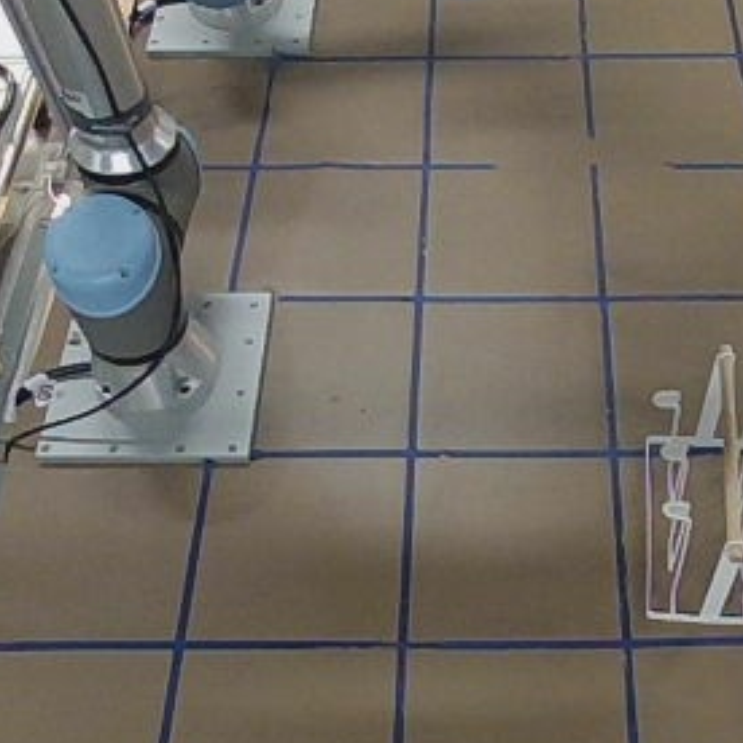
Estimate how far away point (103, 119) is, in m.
1.014
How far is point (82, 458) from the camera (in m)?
1.175
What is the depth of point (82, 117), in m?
1.015
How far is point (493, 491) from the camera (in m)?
1.155
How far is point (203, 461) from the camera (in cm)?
117.8
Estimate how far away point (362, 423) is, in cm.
120.3
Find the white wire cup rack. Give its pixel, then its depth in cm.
(706, 491), 114.6 cm
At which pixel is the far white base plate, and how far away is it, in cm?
(281, 14), 156.9 cm
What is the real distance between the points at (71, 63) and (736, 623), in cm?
87.4
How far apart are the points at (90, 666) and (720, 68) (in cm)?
122.8
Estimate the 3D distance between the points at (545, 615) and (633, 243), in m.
0.558
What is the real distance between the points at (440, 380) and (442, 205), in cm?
30.3
